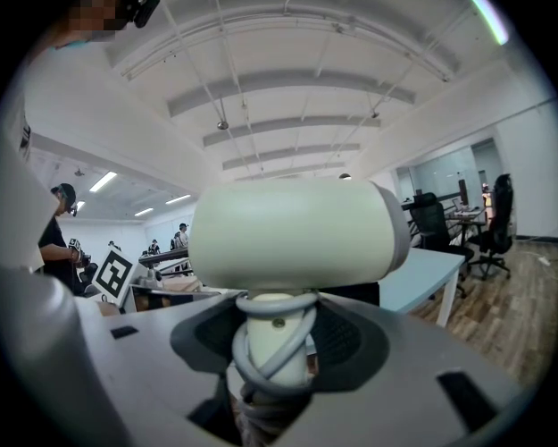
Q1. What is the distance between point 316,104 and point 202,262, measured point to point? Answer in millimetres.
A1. My estimate is 4184 millimetres.

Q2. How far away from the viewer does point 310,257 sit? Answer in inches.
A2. About 2.9 inches.

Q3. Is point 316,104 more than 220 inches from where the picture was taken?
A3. No

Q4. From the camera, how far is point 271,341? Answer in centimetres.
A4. Somewhere near 7.2 centimetres.

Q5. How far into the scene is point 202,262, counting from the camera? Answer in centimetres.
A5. Looks like 7.4 centimetres.

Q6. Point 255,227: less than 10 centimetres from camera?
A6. Yes

